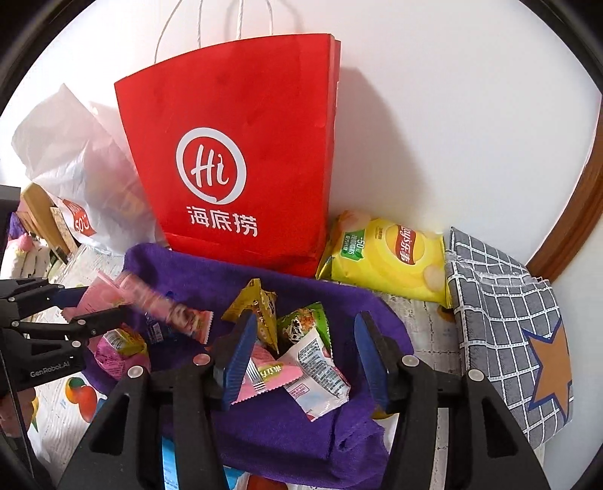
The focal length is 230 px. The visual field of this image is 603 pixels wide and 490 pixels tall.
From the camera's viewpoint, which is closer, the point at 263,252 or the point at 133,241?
the point at 263,252

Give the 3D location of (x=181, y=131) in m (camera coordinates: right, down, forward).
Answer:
(-0.116, -0.116, 0.170)

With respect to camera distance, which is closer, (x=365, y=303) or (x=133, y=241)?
(x=365, y=303)

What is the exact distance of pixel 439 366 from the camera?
0.22m

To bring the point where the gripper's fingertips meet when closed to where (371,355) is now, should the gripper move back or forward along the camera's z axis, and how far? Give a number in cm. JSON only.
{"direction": "back", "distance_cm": 4.2}

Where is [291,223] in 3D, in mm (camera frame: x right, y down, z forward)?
(-14, -32, 222)

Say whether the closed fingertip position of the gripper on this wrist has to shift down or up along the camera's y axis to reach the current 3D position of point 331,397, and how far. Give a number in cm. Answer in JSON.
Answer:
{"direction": "down", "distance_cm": 8.4}

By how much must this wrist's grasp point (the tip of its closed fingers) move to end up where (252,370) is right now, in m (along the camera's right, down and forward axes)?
(-0.043, 0.052, 0.033)

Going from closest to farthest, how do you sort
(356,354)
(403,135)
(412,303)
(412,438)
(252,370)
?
(412,438) < (252,370) < (356,354) < (403,135) < (412,303)

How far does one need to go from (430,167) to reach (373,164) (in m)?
0.08

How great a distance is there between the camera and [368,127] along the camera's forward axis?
24.2 centimetres

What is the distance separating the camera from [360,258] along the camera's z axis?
0.895ft

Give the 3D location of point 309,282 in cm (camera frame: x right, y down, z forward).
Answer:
(0.4, 3.0, 25.8)

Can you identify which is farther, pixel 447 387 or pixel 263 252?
pixel 263 252

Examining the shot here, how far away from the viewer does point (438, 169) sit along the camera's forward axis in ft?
0.85

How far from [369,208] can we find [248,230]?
0.591 ft

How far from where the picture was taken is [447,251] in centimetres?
26.6

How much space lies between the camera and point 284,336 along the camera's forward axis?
0.694 ft

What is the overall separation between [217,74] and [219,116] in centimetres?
3.8

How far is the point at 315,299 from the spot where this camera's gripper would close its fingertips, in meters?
0.13

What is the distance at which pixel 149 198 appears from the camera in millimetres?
243

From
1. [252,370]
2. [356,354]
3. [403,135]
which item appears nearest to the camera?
[252,370]

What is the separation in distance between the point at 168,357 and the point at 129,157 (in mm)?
285

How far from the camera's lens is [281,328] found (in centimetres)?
21.7

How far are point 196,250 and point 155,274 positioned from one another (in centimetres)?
7.8

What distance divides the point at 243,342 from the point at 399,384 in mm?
65

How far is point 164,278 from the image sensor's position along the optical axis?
283mm
